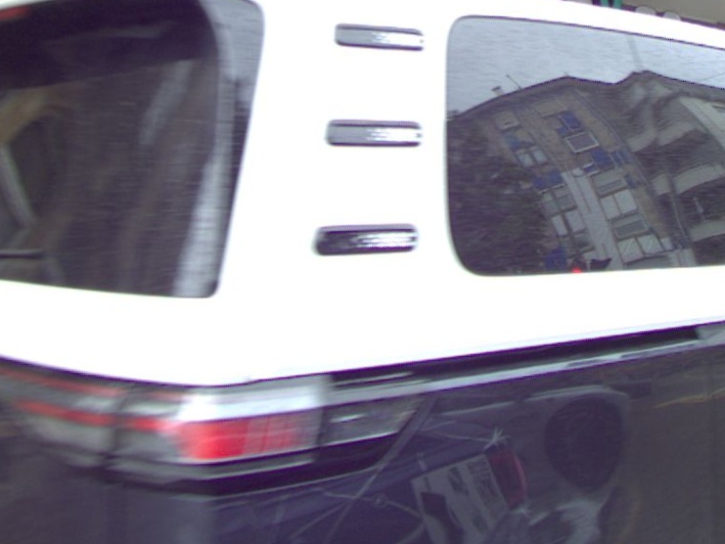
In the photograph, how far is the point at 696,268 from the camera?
312cm

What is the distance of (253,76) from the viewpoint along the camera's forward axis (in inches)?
71.4

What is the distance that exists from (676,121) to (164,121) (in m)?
1.22

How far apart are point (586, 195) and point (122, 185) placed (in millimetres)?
1171

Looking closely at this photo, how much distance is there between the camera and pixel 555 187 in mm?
2081

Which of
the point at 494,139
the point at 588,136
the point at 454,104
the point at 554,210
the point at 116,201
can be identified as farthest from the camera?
the point at 554,210

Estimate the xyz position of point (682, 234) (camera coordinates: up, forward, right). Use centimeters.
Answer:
(12, 322, 101)

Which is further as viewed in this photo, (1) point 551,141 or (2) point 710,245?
(2) point 710,245

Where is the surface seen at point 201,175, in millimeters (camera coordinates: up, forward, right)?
(136, 1452, -231)

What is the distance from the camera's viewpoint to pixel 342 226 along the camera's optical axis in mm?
3846

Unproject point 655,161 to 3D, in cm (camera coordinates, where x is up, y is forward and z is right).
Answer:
(22, 207, 60)

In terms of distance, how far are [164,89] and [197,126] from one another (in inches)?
3.3

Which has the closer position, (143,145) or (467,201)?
(143,145)

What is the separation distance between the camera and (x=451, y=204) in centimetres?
223

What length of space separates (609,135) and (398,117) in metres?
0.60

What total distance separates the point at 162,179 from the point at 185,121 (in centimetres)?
12

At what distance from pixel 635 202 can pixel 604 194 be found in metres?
0.09

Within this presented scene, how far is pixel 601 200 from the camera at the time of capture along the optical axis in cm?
205

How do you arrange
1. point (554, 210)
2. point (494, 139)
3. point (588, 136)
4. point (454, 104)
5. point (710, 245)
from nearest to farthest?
1. point (454, 104)
2. point (494, 139)
3. point (588, 136)
4. point (554, 210)
5. point (710, 245)

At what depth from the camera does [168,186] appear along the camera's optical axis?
1647 millimetres

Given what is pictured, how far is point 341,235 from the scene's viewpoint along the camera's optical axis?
12.4 feet

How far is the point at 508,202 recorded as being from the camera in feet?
6.78

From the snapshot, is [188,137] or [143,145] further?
[188,137]
